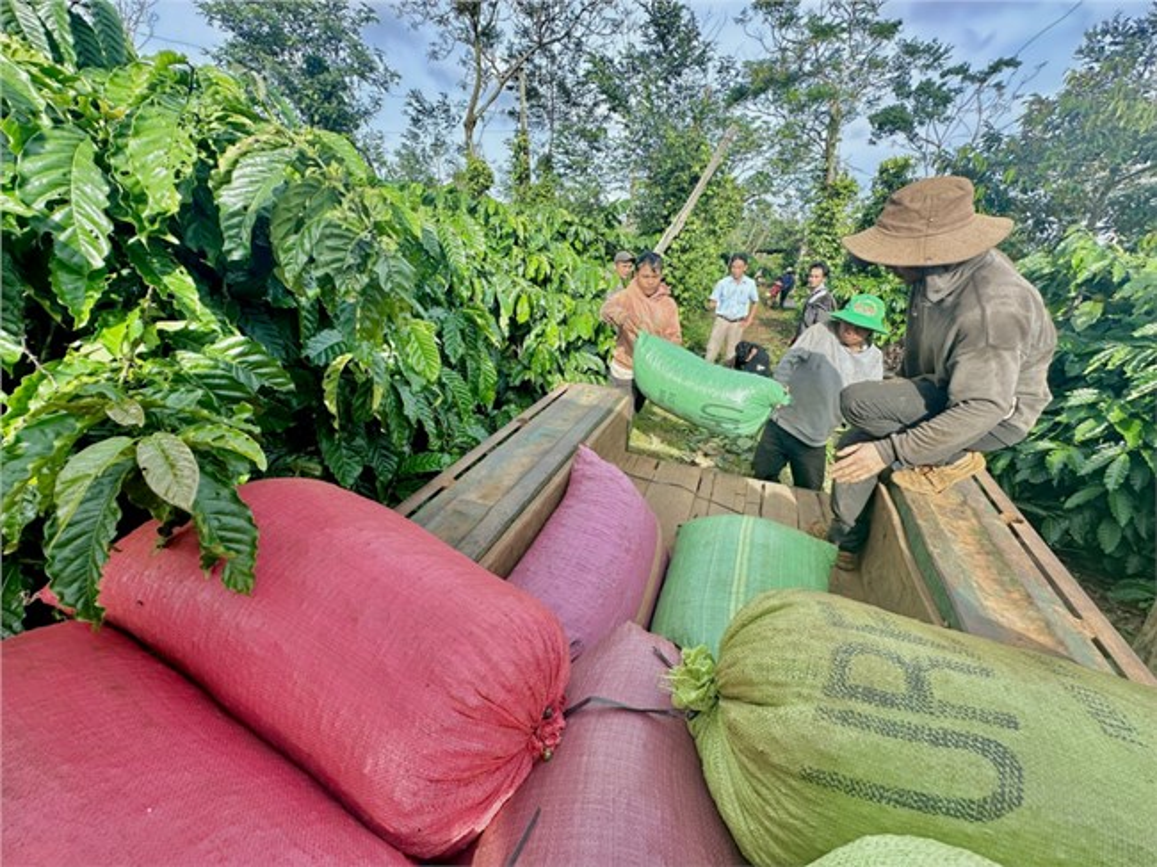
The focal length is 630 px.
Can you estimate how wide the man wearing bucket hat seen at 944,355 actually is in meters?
0.39 meters
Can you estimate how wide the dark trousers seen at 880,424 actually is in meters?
0.37 meters
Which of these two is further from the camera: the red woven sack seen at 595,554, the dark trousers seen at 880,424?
The dark trousers
